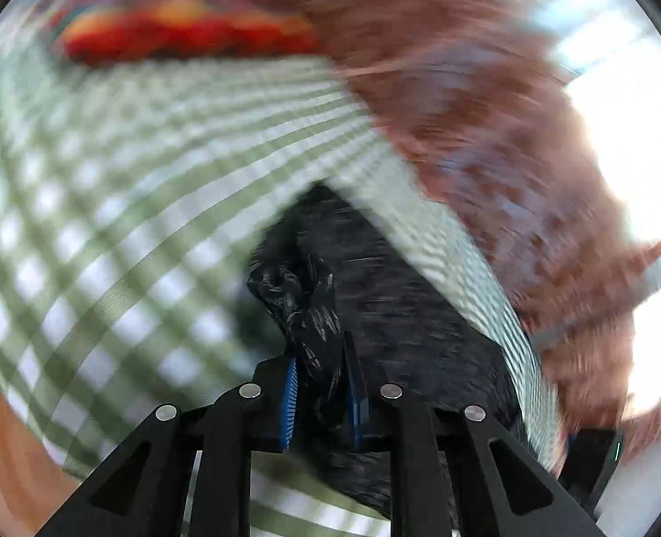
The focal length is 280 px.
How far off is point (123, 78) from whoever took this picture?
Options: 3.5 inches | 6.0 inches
6.0 inches
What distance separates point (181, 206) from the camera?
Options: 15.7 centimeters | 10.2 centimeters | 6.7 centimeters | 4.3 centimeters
15.7 centimeters
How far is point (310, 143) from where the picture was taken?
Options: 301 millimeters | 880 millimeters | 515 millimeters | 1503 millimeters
301 millimeters
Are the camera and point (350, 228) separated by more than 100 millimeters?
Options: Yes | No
Yes
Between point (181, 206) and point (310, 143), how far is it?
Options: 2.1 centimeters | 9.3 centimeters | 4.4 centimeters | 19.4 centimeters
19.4 centimeters
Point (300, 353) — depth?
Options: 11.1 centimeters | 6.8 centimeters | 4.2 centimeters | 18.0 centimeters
11.1 centimeters
